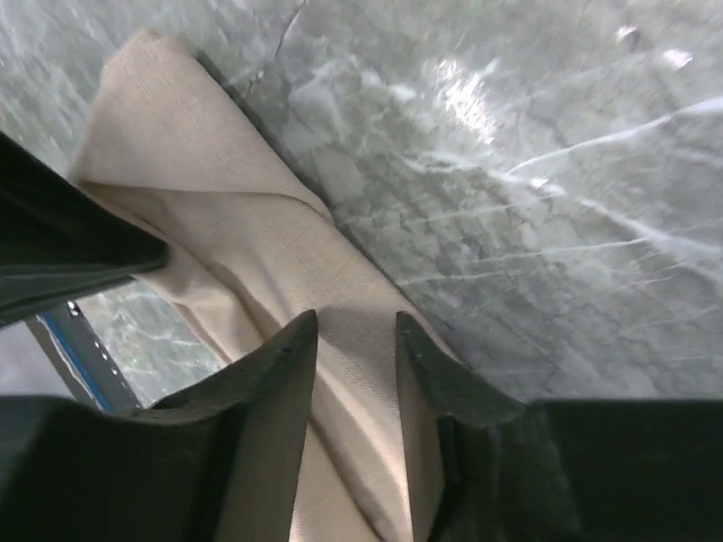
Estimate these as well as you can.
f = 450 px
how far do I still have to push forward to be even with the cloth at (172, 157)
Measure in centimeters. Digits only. 5.6
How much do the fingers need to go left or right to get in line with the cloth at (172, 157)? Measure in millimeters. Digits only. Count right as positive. -69
